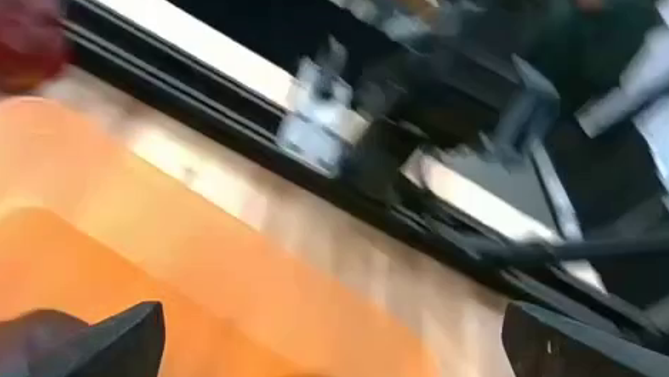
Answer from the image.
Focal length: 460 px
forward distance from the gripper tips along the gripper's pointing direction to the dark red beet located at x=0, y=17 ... 21.1 cm.
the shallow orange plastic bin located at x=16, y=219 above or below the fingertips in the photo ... Above.
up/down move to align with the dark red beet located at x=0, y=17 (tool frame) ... Up by 9.0 cm.
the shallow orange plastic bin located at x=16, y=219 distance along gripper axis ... 14.7 cm.
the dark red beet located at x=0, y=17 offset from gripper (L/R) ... Left by 19.1 cm.
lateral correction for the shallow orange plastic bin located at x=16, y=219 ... Left by 16.6 cm.
